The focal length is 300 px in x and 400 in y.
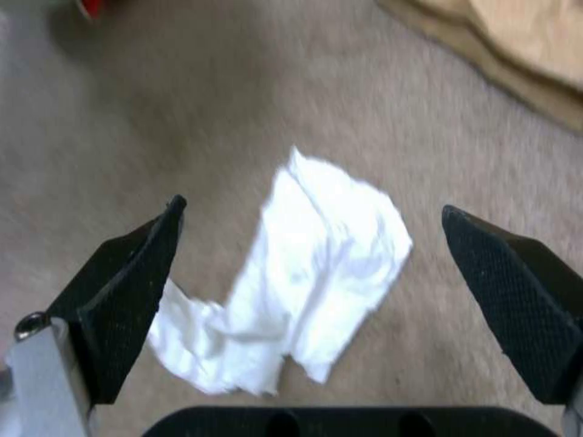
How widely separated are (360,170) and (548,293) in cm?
16.8

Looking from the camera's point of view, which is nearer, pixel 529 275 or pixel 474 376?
pixel 529 275

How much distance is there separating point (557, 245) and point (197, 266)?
0.859 ft

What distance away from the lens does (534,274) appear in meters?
0.077

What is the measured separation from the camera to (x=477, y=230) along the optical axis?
0.321ft

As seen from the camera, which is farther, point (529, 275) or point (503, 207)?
point (503, 207)

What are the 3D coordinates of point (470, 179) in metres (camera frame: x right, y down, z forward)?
(0.138, -0.022, 0.225)

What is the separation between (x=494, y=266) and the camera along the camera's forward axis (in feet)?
0.297

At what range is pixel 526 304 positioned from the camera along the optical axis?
7.8 cm

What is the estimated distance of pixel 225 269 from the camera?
22.4 cm

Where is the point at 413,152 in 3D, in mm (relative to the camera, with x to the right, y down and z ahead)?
(97, -40, 234)

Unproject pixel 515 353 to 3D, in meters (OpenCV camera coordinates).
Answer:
(0.064, 0.029, 0.084)

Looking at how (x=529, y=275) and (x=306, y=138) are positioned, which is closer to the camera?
(x=529, y=275)

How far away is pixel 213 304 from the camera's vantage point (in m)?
0.221

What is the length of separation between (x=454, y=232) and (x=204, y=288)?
17.2cm

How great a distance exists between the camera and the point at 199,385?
209 mm

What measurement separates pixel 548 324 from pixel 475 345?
5.82 inches

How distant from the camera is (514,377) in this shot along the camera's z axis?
19.3 cm

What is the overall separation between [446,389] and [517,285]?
0.459 ft

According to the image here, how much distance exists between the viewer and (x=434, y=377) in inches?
7.73
